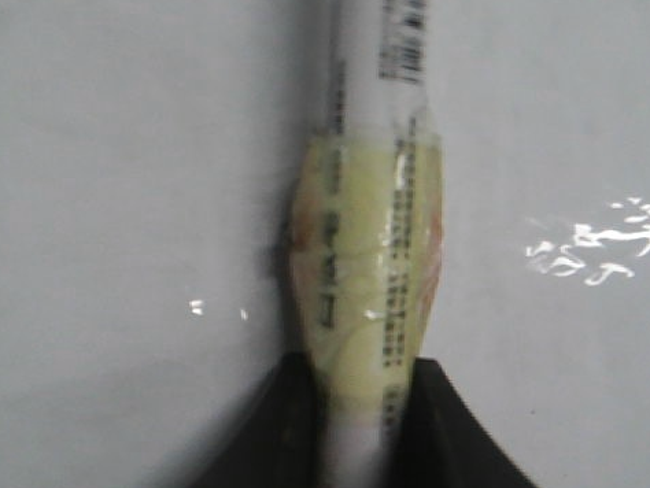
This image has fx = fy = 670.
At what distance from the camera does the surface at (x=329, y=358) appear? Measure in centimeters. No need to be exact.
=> The surface at (x=329, y=358) lies at roughly 10 cm from the camera.
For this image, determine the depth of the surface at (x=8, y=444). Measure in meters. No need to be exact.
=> The distance between the lens and the surface at (x=8, y=444) is 0.12 m.
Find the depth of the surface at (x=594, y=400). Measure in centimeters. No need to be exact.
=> The surface at (x=594, y=400) is at a depth of 15 cm.
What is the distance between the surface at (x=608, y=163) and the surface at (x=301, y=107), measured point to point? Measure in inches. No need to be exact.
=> The distance from the surface at (x=608, y=163) to the surface at (x=301, y=107) is 3 in.
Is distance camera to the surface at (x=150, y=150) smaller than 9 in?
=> Yes
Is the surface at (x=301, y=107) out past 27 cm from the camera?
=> No
